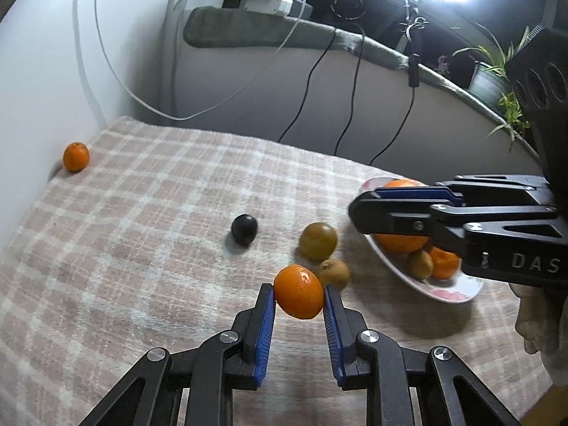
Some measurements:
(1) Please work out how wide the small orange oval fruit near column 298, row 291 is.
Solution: 0.022 m
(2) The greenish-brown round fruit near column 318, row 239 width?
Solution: 0.031 m
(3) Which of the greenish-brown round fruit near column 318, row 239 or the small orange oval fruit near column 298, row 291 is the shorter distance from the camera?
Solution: The small orange oval fruit
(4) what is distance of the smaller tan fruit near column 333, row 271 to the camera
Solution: 0.184 m
